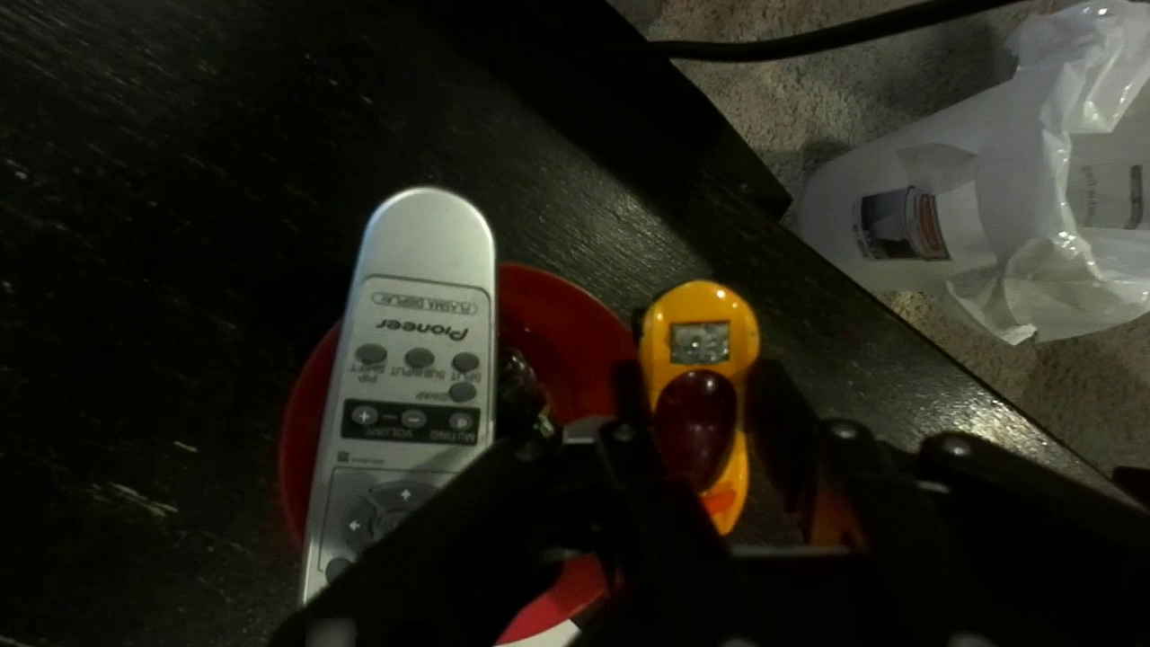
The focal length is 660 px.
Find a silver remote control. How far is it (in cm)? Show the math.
Location: (409, 414)
Opposite edges: (330, 387), (493, 417)
Size in pixels = sqrt((493 - 330)^2 + (417 - 387)^2) = 166 px
True size: about 4.3 cm
Depth = focal length * true size / size in pixels = 660 * 4.3 / 166 = 17.1 cm
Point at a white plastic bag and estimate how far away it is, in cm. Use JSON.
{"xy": [980, 208], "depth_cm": 50.0}
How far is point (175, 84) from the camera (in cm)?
21.9
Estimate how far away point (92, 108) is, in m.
0.212
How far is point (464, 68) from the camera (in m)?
0.248
